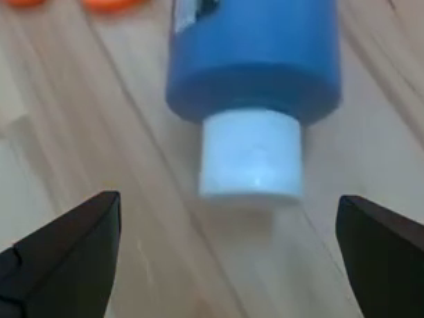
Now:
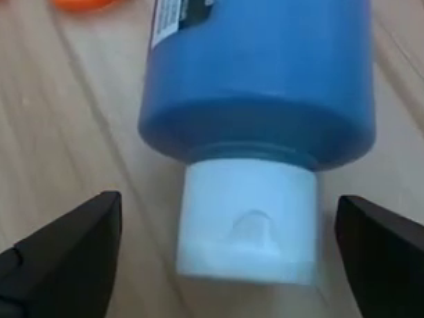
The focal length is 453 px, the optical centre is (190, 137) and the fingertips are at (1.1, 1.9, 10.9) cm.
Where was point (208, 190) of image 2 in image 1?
[221, 135]
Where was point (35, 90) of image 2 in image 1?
[75, 77]
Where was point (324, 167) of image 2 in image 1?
[308, 119]
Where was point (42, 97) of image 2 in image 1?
[81, 82]
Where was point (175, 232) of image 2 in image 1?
[197, 170]
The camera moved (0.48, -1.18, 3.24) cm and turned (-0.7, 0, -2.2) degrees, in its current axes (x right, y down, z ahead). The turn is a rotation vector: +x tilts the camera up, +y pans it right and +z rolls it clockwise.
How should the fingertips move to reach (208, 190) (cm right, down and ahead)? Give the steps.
In image 1: (221, 135)
Lens distortion: small
Corrected for the turn = (221, 135) rotated by (0.7, 0, 2.2) degrees = (221, 131)
Shift in y = 131 - 190 = -59 px
Pixels from centre = 131 - 137 = -6 px
Depth = (focal length * move down - pixels from centre * move ahead) / shift = (453 * (-1.18) - (-6) * 3.24) / (-59) = (-534.54 - (-19.44)) / (-59) = -515.1 / (-59) = 8.7 cm
Right of the camera = (x - centre x) * depth / focal length = (208 - 190) * 8.7 / 453 = 0.3 cm
Down from the camera = (y - centre y) * depth / focal length = (190 - 137) * 8.7 / 453 = 1.0 cm
From the fingertips = (right, down, depth) - fingertips = (0.3, 1.0, 8.7) - (1.1, 1.9, 10.9) = (-0.8, -0.9, -2.2) cm
Between the fingers? maybe
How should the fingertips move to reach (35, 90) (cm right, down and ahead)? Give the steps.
In image 1: (75, 77)
Lens distortion: small
Corrected for the turn = (75, 77) rotated by (0.7, 0, 2.2) degrees = (77, 67)
Shift in x = 77 - 35 = 42 px
Pixels from centre = 77 - 190 = -113 px
Depth = (focal length * move right - pixels from centre * move ahead) / shift = (453 * 0.48 - (-113) * 3.24) / 42 = (217.44 - (-366.12)) / 42 = 583.56 / 42 = 13.9 cm
Right of the camera = (x - centre x) * depth / focal length = (35 - 190) * 13.9 / 453 = -4.8 cm
Down from the camera = (y - centre y) * depth / focal length = (90 - 137) * 13.9 / 453 = -1.4 cm
From the fingertips = (right, down, depth) - fingertips = (-4.8, -1.4, 13.9) - (1.1, 1.9, 10.9) = (-5.9, -3.3, 3.0) cm
Between the fingers? no
